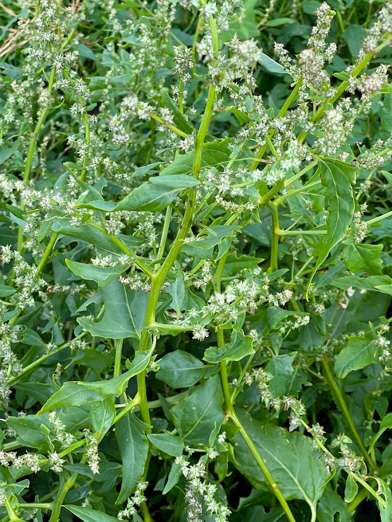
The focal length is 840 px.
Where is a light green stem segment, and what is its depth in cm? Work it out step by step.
Pixel: (174, 244)
Edge pixels: (146, 470), (212, 19)
Size in the image = sqrt((212 - 146)**2 + (470 - 19)**2) = 456 px
Actual size ~ 19.8 cm
Distance = focal length * actual size / size in the image = 840 * 19.8 / 456 = 36.5 cm
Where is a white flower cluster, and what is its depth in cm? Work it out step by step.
Pixel: (93, 454)
Edge pixels: (90, 436), (95, 474)
Size in the image = sqrt((95 - 90)**2 + (474 - 436)**2) = 38 px
Actual size ~ 1.7 cm
Distance = focal length * actual size / size in the image = 840 * 1.7 / 38 = 37.6 cm
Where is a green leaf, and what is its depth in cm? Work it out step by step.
Pixel: (335, 205)
Edge pixels: (306, 294), (342, 162)
Size in the image = sqrt((342 - 306)**2 + (294 - 162)**2) = 137 px
Actual size ~ 5.7 cm
Distance = focal length * actual size / size in the image = 840 * 5.7 / 137 = 34.9 cm
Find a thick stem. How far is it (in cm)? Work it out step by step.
Pixel: (273, 131)
Edge pixels: (250, 170), (302, 79)
Size in the image = sqrt((302 - 250)**2 + (170 - 79)**2) = 105 px
Actual size ~ 4.7 cm
Distance = focal length * actual size / size in the image = 840 * 4.7 / 105 = 37.6 cm
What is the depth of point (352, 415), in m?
0.498
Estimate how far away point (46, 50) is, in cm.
40.7
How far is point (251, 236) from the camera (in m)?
0.542
